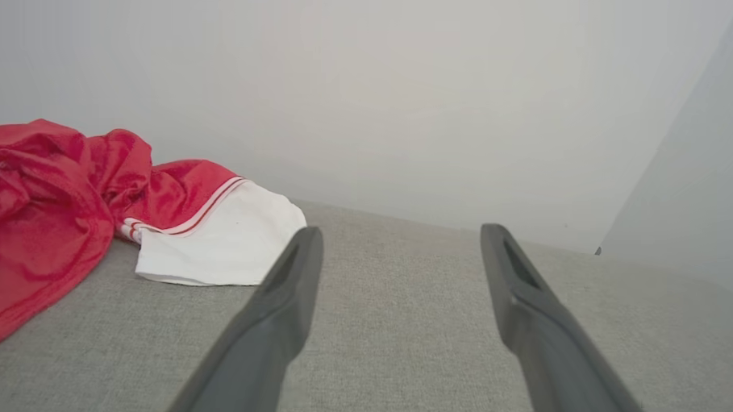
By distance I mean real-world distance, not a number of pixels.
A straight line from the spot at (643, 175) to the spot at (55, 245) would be 85.9cm long.
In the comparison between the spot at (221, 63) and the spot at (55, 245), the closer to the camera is the spot at (55, 245).
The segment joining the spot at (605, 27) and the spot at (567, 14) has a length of 7.0cm.
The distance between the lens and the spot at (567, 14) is 54.3cm.
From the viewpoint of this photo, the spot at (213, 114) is 59.8cm away.
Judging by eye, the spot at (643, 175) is 70.8cm from the camera.
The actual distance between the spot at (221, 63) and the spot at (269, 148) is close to 14.2cm.
